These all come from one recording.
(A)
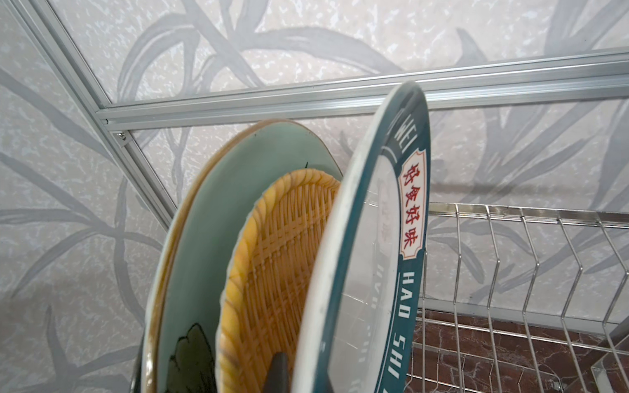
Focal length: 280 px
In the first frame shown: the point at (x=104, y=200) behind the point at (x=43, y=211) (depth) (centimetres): 8.2
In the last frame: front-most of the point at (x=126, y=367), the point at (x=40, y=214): point at (x=40, y=214)
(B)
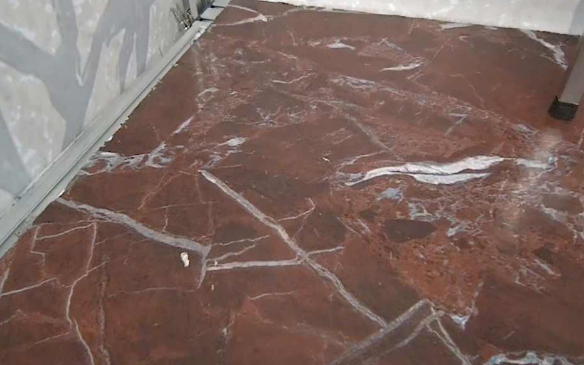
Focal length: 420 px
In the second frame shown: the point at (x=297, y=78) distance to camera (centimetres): 33.5
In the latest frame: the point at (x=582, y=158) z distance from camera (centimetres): 26.7
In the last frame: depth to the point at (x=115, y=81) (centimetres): 40.2
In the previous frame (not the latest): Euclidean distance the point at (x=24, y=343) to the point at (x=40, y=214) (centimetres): 17.0
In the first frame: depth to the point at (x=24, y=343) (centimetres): 35.8
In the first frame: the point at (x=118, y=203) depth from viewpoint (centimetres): 48.8
